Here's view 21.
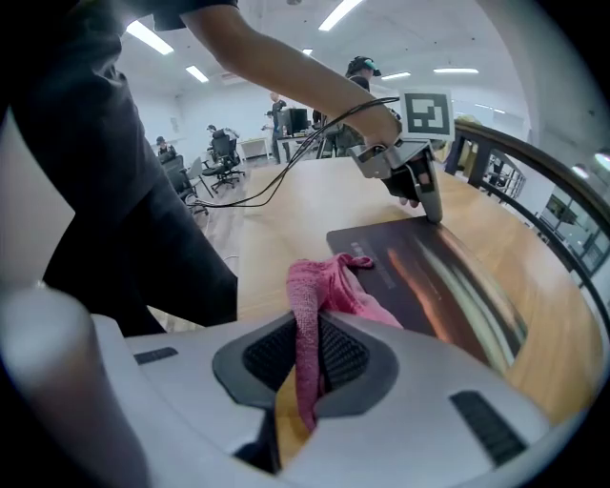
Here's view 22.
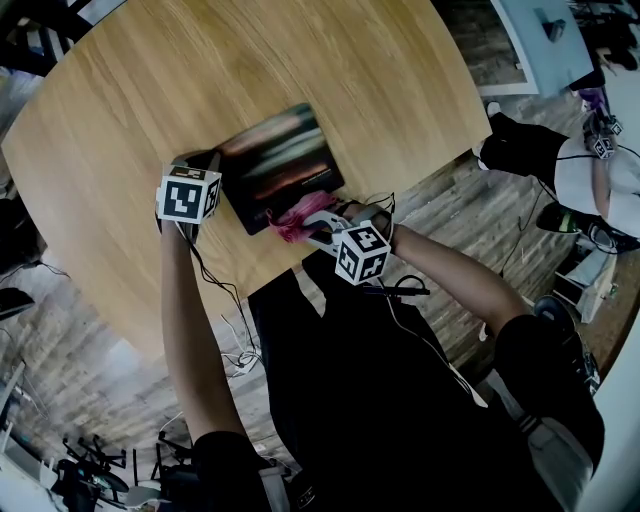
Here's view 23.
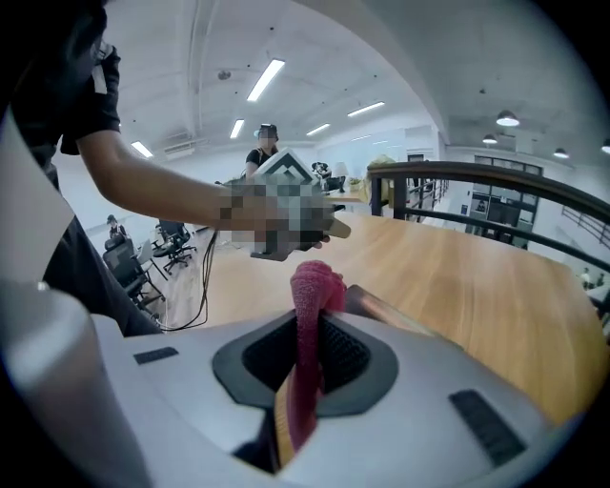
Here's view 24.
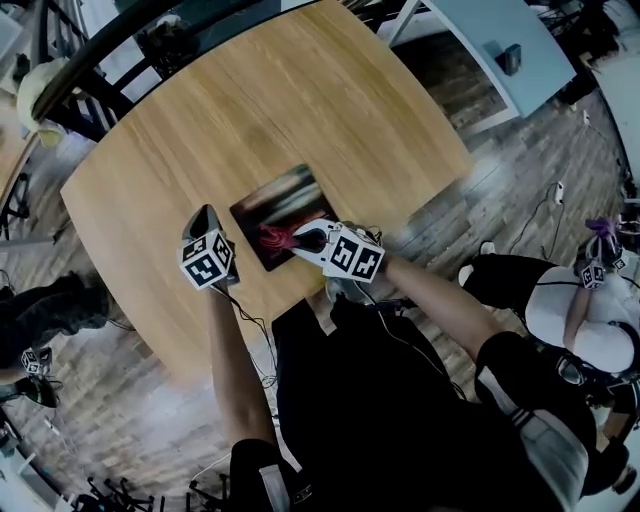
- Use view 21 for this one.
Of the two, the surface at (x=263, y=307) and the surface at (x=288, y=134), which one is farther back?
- The surface at (x=288, y=134).
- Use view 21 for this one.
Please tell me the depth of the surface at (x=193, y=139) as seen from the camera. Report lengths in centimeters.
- ~307.2 cm.
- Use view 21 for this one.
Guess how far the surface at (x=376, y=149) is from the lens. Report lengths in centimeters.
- ~17.9 cm.
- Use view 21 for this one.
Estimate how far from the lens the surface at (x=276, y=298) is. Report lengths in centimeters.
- ~13.2 cm.
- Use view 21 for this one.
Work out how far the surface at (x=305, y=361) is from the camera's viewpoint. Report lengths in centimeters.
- ~7.9 cm.
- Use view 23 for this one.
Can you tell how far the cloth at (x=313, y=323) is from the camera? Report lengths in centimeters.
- ~9.1 cm.
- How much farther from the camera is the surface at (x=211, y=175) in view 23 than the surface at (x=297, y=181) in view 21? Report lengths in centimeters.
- 367.3 cm.
